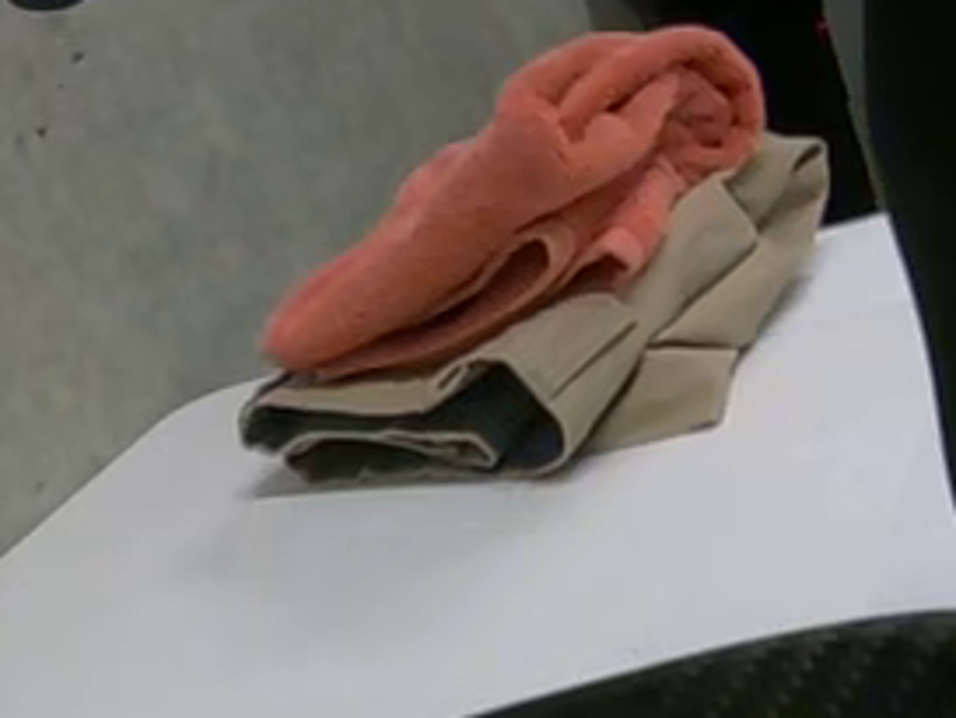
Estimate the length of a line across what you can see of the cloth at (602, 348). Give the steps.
Real span ≈ 24.6 cm
Edge pixels: (338, 479), (809, 246)
Span in the image = √((809 − 338)² + (479 − 246)²) = 525 px
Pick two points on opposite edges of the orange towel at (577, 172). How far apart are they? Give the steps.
Real span ≈ 21.4 cm
Edge pixels: (373, 370), (721, 35)
Span in the image = √((721 − 373)² + (370 − 35)²) = 483 px
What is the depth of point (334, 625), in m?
0.55
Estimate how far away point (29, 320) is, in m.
0.89
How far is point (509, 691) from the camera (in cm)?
44.6
